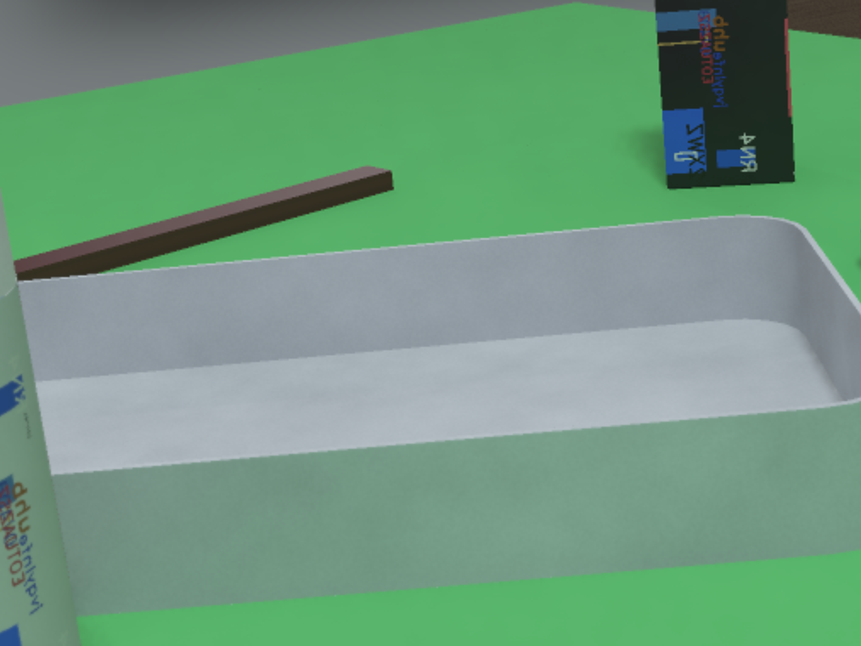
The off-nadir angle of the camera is 72°.
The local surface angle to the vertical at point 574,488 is 0°.
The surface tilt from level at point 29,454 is 90°.
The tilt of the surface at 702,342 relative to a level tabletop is 0°.
